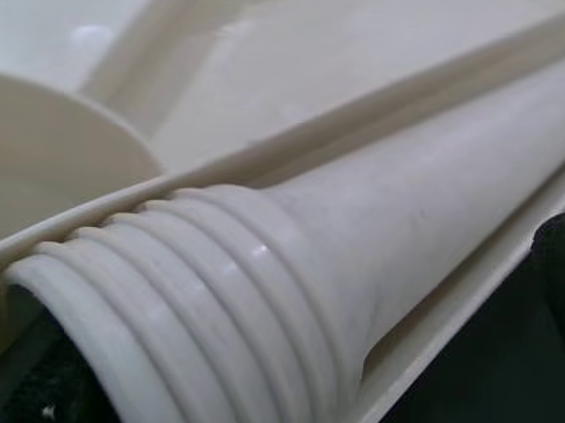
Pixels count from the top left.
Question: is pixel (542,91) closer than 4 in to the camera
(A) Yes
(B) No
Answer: (B) No

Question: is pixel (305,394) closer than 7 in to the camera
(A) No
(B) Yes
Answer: (B) Yes

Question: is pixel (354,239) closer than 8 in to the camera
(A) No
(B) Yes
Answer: (B) Yes

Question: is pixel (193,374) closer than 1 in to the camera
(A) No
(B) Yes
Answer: (A) No

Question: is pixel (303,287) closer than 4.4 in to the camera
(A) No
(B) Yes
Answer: (B) Yes

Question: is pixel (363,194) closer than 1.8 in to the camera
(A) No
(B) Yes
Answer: (A) No

